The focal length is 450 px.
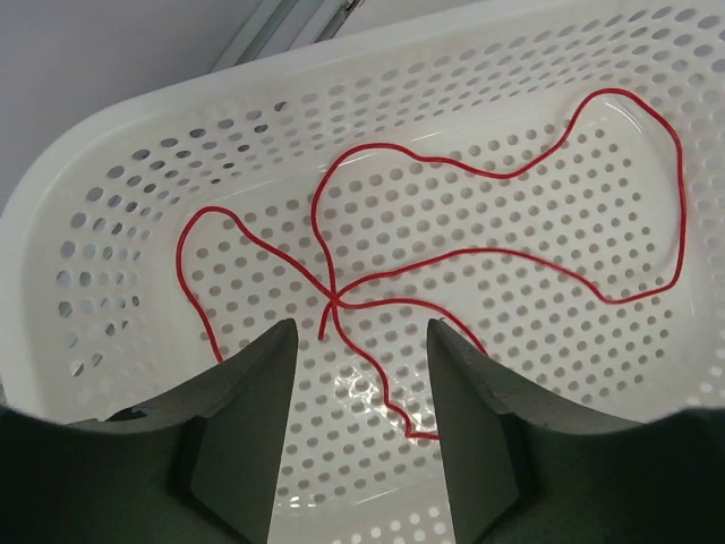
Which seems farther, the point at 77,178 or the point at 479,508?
the point at 77,178

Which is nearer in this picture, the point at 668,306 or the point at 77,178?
the point at 77,178

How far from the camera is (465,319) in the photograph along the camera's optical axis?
253 mm

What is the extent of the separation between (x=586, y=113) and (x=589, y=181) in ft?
0.131

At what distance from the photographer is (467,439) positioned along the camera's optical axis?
0.313 feet

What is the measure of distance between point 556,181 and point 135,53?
0.794 feet

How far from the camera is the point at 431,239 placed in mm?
251

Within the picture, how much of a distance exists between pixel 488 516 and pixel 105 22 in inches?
10.70

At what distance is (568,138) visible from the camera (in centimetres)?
25.6

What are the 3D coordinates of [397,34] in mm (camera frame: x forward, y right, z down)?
(162, 18, -93)

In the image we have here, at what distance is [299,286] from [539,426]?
0.194 meters

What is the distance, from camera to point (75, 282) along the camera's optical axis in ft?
0.593

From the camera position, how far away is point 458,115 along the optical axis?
242 mm

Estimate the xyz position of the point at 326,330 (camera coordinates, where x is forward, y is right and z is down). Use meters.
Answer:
(0.247, -0.012, 0.026)

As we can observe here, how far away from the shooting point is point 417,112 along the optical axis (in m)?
0.226

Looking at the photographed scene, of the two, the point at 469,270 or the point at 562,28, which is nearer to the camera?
the point at 562,28

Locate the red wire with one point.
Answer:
[333, 298]

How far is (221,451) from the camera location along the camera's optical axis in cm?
7.7
